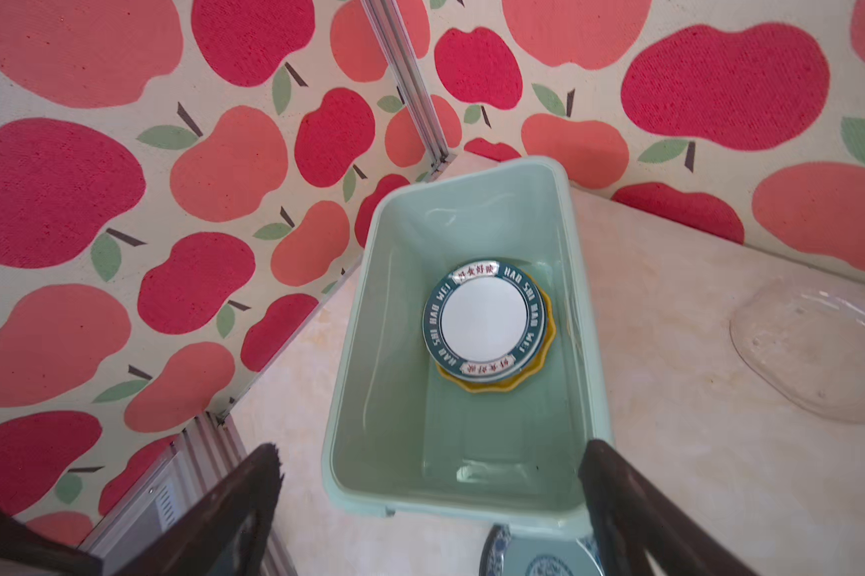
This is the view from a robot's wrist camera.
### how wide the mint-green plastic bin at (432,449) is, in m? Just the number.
0.258

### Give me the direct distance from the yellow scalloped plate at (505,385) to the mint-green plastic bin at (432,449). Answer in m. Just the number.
0.135

